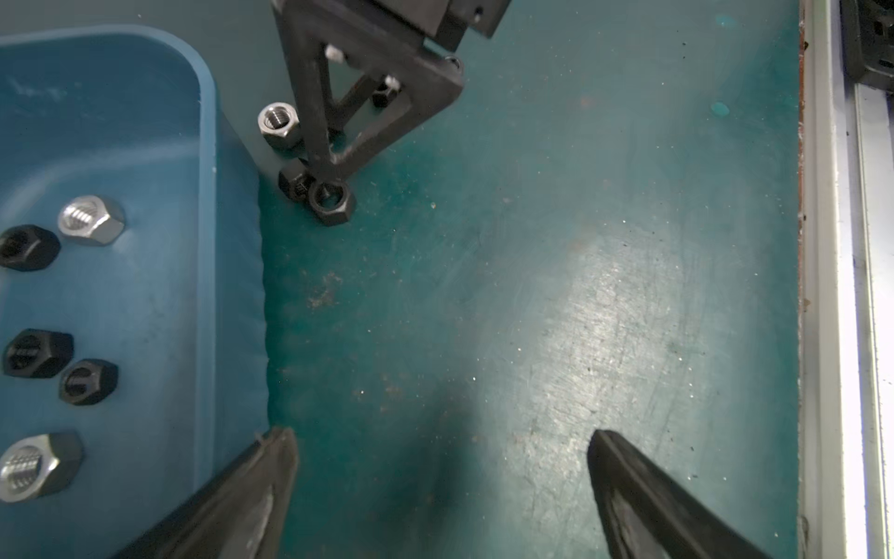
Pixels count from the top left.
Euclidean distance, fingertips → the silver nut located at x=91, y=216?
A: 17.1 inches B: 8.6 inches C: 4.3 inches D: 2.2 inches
B

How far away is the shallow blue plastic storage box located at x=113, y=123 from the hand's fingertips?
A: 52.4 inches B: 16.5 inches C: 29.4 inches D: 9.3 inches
D

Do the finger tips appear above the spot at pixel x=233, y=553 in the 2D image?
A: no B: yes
B

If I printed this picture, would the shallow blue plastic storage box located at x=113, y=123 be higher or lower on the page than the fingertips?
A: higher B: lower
A

